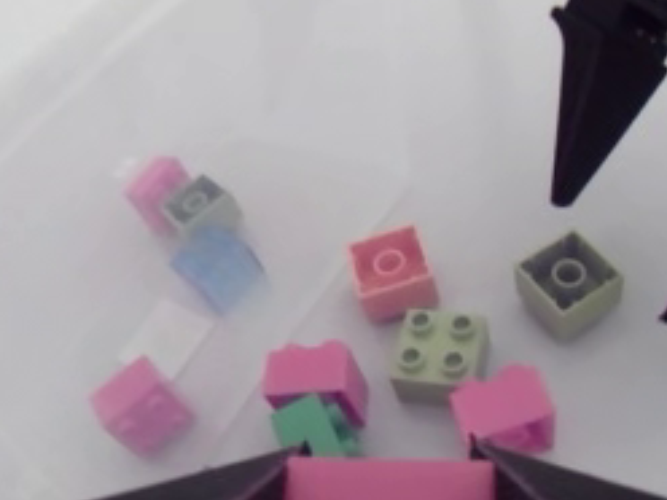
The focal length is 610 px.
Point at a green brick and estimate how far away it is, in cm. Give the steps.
Location: (445, 340)
Edges: (434, 401), (445, 313)
Size in the image = √((445 - 434)² + (401 - 313)²) = 89 px
Real size ≈ 3.4 cm
Depth = focal length × real size / size in the image = 610 × 3.4 / 89 = 23.3 cm
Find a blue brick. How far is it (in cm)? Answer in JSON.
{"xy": [211, 275], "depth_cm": 28.8}
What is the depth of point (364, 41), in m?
0.416
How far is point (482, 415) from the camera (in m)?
0.194
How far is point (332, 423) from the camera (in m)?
0.209
